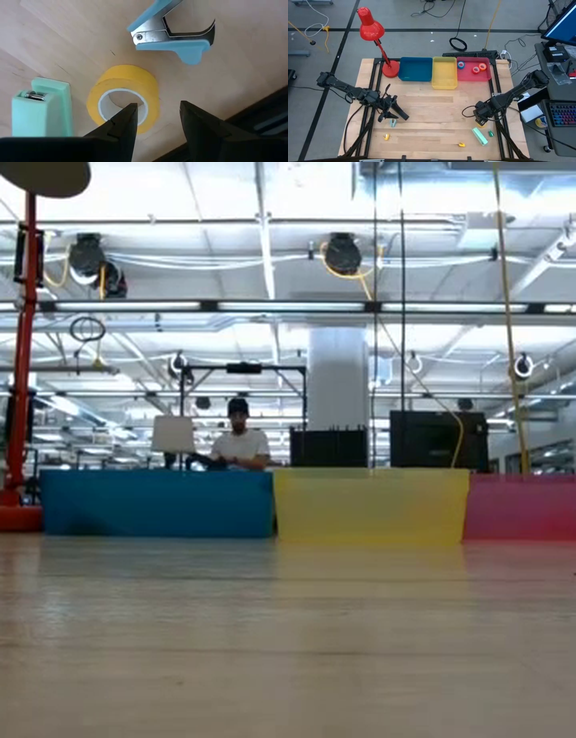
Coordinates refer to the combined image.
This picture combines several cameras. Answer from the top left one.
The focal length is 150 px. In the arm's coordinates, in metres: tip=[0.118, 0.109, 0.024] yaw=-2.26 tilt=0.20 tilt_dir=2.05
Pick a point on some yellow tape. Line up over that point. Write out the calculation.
Yellow tape: at (123, 97)
Where the gripper would land: (158, 96)
Error right in the image ≈ -0.034 m
Error up in the image ≈ -0.017 m
Image right, in the arm's axes = (cos(yaw), sin(yaw)) = (cos(-2.26), sin(-2.26)) = (-0.636, -0.772)
Image up, in the arm's axes = (-sin(yaw), cos(yaw)) = (0.772, -0.636)
Move = error right · image right + error up · image up = -0.034 · (-0.636, -0.772) + (-0.017) · (0.772, -0.636) = (0.008, 0.037) m
Target = tip + move = (0.118, 0.109) + (0.008, 0.037) = (0.126, 0.146) m
Length of the move = √(0.008² + 0.037²) = 0.038 m
Lined up before moving (within 0.02 m)? 0.038 ≥ 0.02, so no
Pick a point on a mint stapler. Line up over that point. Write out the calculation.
Mint stapler: at (41, 107)
Where the gripper would land: (158, 96)
Error right in the image ≈ -0.096 m
Error up in the image ≈ -0.006 m
Image right, in the arm's axes = (cos(yaw), sin(yaw)) = (cos(-2.26), sin(-2.26)) = (-0.636, -0.772)
Image up, in the arm's axes = (-sin(yaw), cos(yaw)) = (0.772, -0.636)
Move = error right · image right + error up · image up = -0.096 · (-0.636, -0.772) + (-0.006) · (0.772, -0.636) = (0.056, 0.078) m
Target = tip + move = (0.118, 0.109) + (0.056, 0.078) = (0.174, 0.187) m
Length of the move = √(0.056² + 0.078²) = 0.096 m
Lined up before moving (within 0.02 m)? 0.096 ≥ 0.02, so no
